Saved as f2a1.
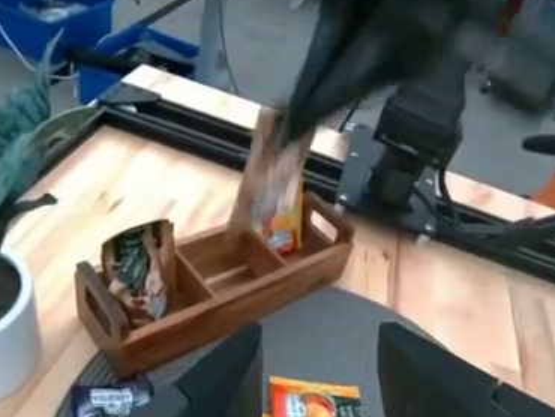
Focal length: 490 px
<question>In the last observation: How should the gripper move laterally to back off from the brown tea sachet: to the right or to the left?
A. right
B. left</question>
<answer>A.</answer>
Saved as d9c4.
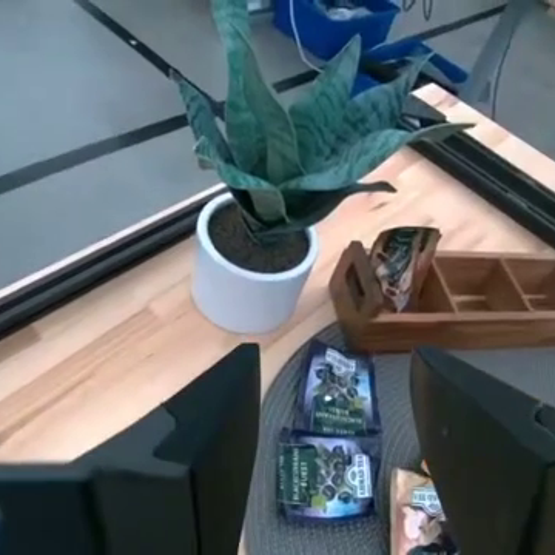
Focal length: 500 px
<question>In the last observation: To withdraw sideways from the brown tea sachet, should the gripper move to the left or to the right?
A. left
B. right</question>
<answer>A.</answer>
